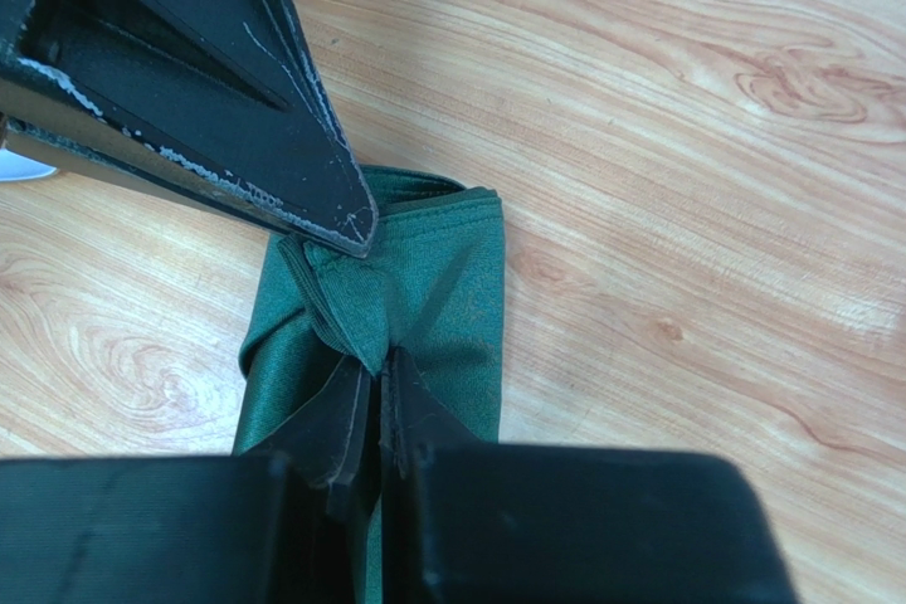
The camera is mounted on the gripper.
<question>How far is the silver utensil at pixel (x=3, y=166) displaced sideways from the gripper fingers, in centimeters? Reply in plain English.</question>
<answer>The side-to-side move that centers the gripper on the silver utensil at pixel (x=3, y=166) is 14.3 centimeters left.</answer>
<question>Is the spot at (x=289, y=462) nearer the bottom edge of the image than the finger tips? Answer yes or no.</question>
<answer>Yes.</answer>
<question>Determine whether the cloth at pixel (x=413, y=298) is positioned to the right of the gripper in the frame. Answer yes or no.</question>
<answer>Yes</answer>
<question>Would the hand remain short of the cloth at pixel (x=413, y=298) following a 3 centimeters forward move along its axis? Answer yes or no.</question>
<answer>No</answer>
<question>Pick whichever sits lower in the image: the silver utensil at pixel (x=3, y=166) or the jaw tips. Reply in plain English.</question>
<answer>In the image, the jaw tips appear lower than the silver utensil at pixel (x=3, y=166).</answer>
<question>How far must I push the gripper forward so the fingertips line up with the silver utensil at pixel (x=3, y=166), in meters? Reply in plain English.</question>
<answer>Measured along the approach axis, the fingertips are short of the silver utensil at pixel (x=3, y=166) by 0.089 meters.</answer>
